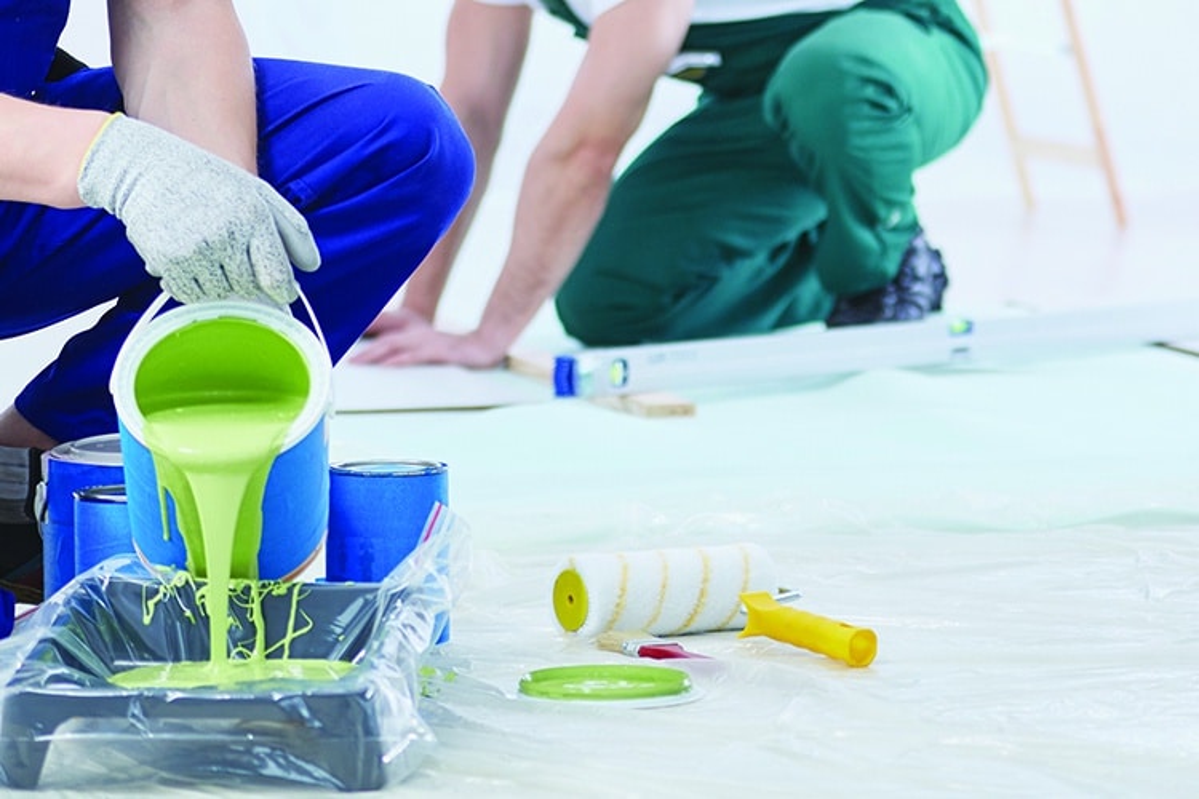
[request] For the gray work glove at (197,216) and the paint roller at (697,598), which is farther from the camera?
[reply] The paint roller is further.
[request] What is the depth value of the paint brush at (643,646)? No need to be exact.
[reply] About 2.7 m from the camera.
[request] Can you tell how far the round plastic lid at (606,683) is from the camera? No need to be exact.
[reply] Close to 2.6 m.
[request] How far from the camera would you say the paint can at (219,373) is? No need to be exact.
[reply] I'd estimate 2.5 m.
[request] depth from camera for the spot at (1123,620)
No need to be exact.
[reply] 2.8 m, roughly.
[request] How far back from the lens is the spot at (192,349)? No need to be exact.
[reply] 2.5 m or so.
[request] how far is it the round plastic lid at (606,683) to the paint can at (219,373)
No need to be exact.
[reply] Just about 0.4 m.
